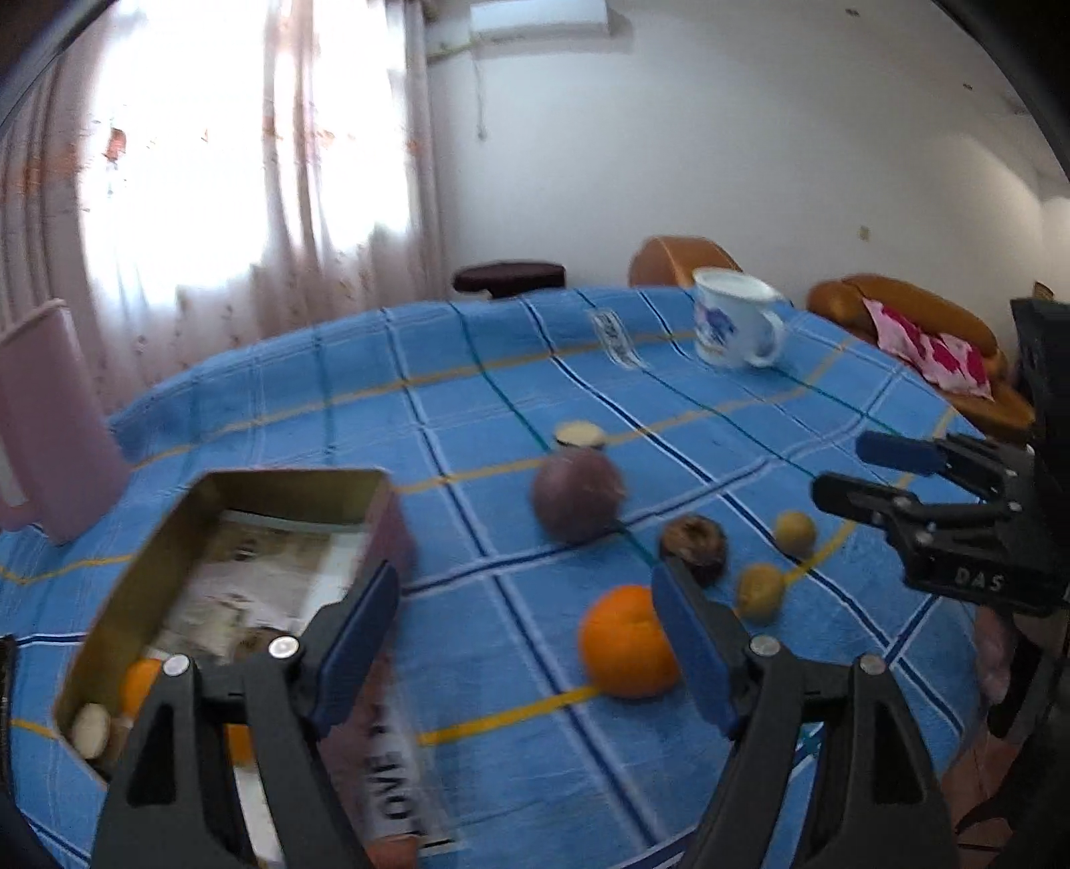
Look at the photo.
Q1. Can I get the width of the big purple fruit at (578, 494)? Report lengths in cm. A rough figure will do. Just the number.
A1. 5

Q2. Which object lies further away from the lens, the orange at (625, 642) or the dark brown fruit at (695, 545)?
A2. dark brown fruit

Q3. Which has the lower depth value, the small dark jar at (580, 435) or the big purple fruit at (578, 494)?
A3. big purple fruit

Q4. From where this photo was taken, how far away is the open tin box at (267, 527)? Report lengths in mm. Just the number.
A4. 223

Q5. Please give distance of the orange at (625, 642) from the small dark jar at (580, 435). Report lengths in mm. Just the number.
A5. 144

